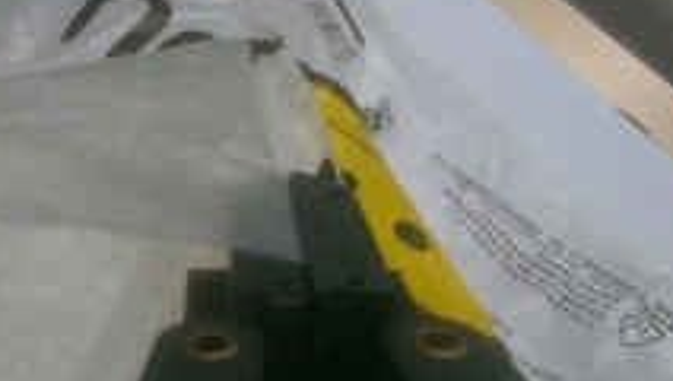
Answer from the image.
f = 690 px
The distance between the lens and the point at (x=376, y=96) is 35.3 centimeters.
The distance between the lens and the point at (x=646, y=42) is 188.5 centimeters.
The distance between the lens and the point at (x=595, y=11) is 188.2 centimeters.
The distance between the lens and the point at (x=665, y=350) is 29.7 centimeters.
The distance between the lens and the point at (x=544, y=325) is 30.4 centimeters.
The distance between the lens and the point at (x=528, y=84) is 41.8 centimeters.
